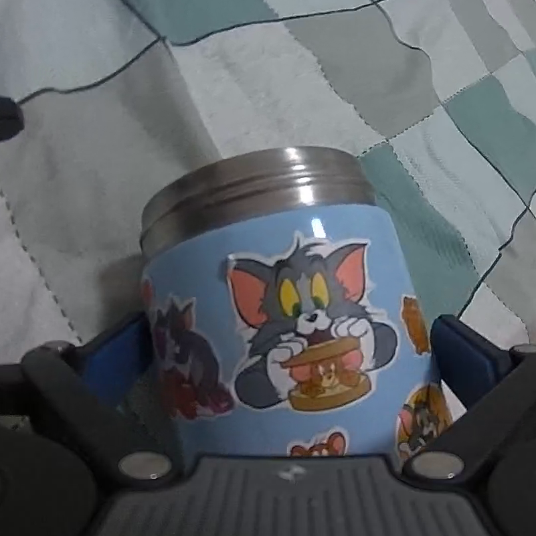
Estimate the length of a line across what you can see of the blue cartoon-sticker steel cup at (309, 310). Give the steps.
Real span ~ 6.3 cm
Edge pixels: (154, 350), (411, 285)
Span in pixels = sqrt((411 - 154)**2 + (350 - 285)**2) = 265 px
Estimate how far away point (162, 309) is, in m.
0.11
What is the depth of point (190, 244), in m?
0.11
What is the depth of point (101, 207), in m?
0.18
